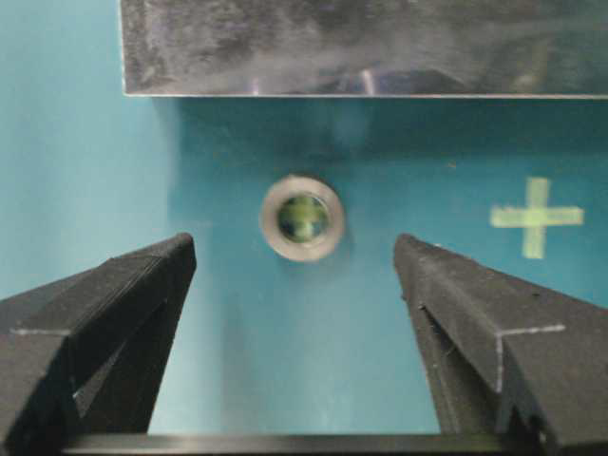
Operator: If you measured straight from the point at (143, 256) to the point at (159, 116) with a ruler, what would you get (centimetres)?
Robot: Roughly 6.6 cm
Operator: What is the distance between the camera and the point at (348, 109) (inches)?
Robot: Roughly 7.2 in
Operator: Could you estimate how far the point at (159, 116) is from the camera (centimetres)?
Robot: Roughly 18.2 cm
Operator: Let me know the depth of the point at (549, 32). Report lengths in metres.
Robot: Roughly 0.155 m
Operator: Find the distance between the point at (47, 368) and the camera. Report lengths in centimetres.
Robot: Roughly 8.2 cm
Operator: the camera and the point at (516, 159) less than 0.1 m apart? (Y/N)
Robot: N
